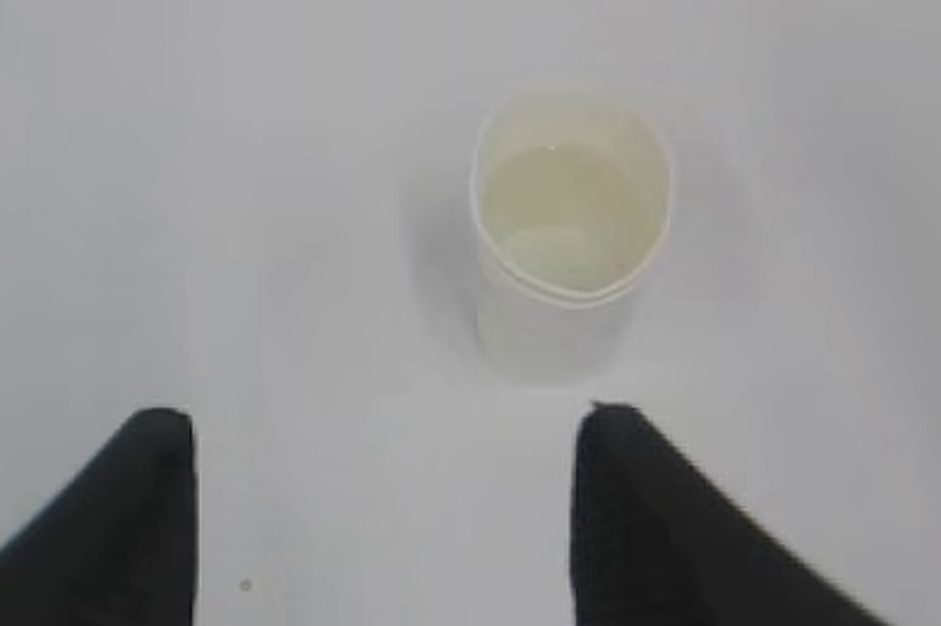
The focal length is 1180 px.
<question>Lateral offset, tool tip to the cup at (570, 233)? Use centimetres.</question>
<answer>right by 7.1 cm</answer>
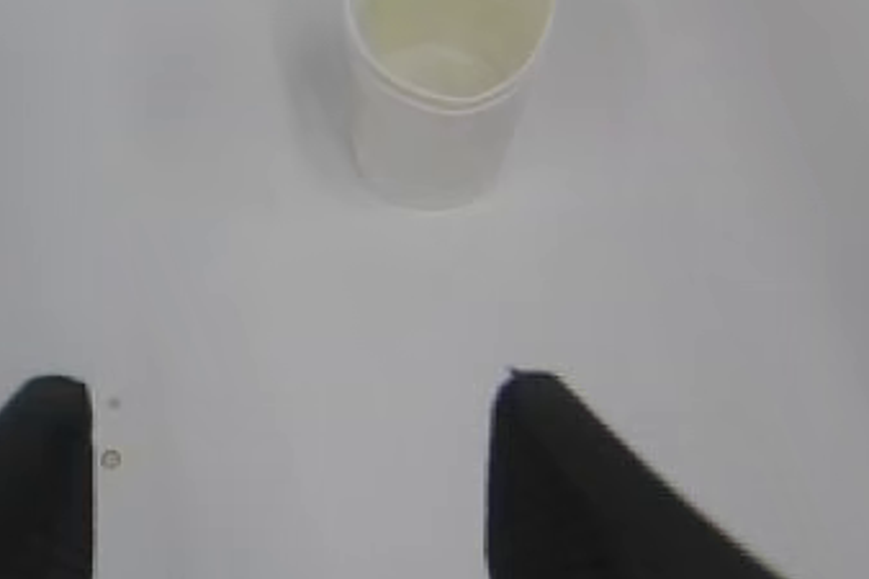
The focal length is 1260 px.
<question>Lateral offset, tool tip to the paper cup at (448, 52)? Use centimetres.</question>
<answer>right by 5.8 cm</answer>
